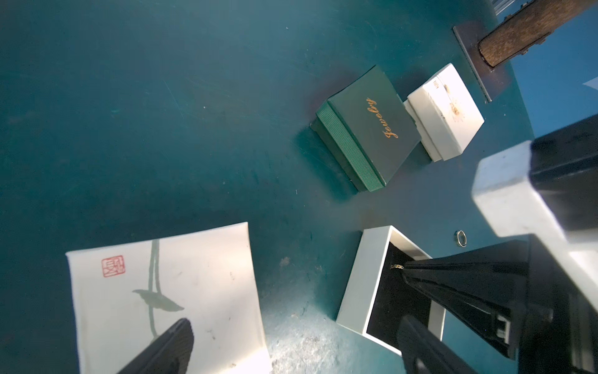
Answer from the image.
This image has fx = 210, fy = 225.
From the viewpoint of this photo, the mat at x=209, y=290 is 118 millimeters away.
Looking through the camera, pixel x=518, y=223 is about 84 millimeters away.
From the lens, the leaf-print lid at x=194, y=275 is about 116 millimeters away.
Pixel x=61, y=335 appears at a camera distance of 107 millimeters.
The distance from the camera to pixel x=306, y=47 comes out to 213 millimeters.
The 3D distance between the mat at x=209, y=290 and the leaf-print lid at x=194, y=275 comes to 11 millimeters.
